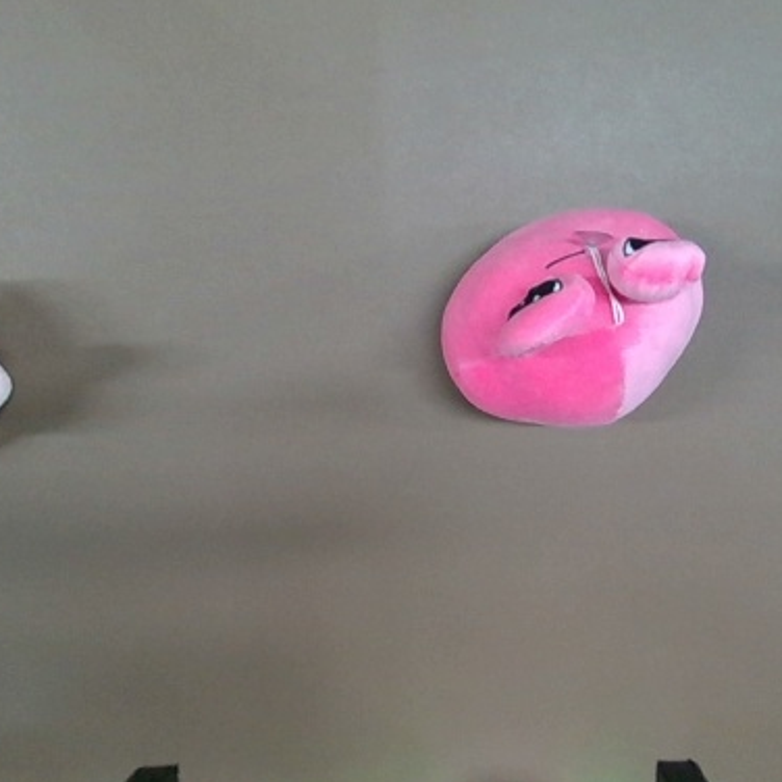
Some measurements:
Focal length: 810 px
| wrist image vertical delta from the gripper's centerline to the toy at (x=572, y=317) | up: 4.7 inches |
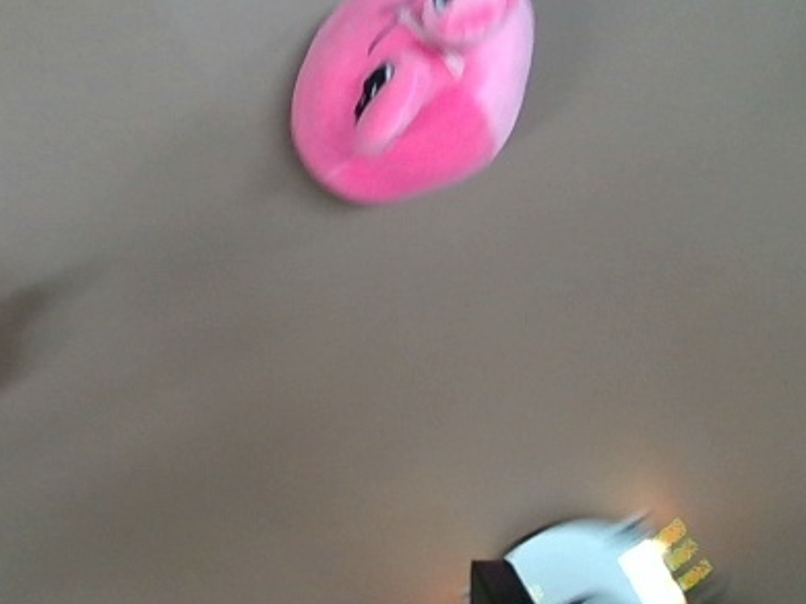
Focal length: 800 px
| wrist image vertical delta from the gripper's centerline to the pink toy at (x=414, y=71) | up: 5.8 inches |
